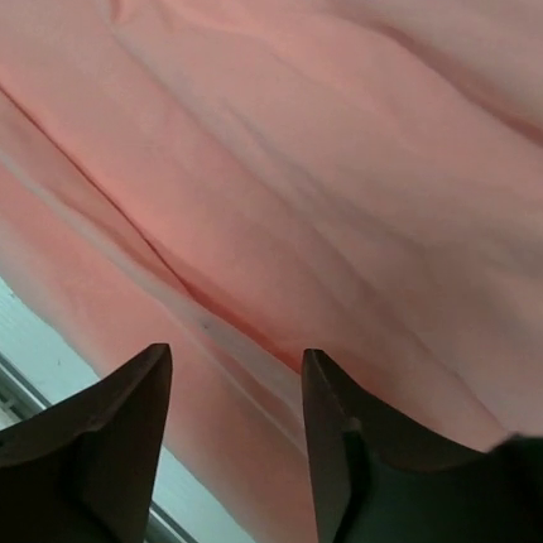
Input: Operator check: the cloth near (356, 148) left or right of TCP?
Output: Right.
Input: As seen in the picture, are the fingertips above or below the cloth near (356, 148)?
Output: Below.
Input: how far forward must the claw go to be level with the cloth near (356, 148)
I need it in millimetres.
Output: 57 mm.
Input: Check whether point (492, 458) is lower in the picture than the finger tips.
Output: Yes.
